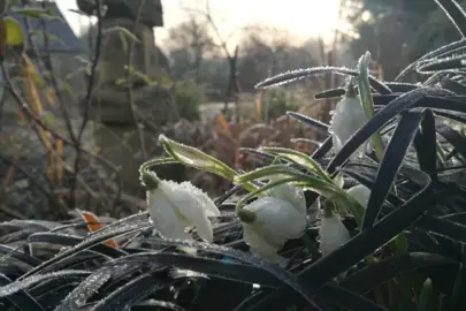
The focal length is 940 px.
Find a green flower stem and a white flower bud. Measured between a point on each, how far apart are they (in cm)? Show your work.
Green flower stem: pixel (368, 103), depth ≈ 29.6 cm
White flower bud: pixel (178, 209), depth ≈ 28.9 cm
Offset in the image plane ≈ 6.8 cm
Depth offset = 29.6 - 28.9 = 0.7 cm
Distance = sqrt(offset in the image plane^2 + depth offset^2) = sqrt(6.8^2 + 0.7^2) = 6.8 cm
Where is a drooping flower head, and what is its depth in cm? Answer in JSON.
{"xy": [274, 221], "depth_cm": 28.3}
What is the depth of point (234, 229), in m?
0.347
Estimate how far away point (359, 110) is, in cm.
29.7
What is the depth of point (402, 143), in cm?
27.3
